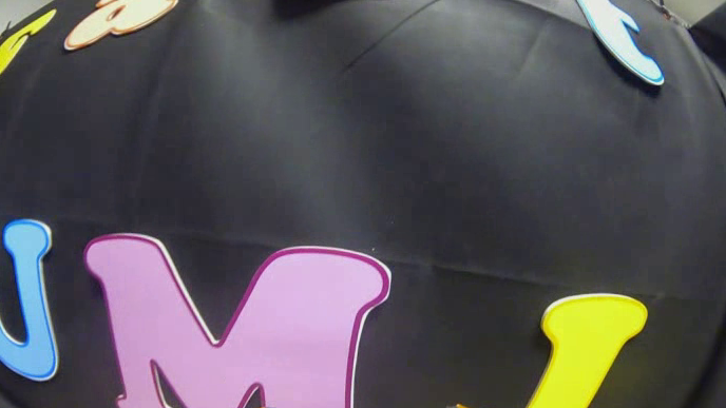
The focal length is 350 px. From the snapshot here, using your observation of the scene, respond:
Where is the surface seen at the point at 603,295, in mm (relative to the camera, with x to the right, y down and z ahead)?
(261, 97, 287)

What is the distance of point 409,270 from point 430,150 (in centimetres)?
12.6

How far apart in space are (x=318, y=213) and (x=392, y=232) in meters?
0.069

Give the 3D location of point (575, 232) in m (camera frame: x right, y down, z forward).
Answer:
(0.216, 0.022, 0.297)

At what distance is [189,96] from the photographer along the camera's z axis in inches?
12.23

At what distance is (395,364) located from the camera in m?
0.295

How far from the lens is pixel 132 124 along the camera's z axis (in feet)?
1.004

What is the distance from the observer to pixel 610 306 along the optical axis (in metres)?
0.285

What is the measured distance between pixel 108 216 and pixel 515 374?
48.7 centimetres

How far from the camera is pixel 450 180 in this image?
0.304 m

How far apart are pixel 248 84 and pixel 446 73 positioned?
19.5 cm

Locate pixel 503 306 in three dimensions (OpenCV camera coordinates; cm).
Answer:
(13.8, 10.7, 29.5)

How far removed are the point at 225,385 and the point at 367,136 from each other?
32.1 cm

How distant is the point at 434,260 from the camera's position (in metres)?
0.299

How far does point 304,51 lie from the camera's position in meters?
0.318

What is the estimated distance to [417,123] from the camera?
12.14 inches

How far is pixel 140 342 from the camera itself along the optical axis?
0.289 meters

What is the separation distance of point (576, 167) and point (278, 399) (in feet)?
1.367
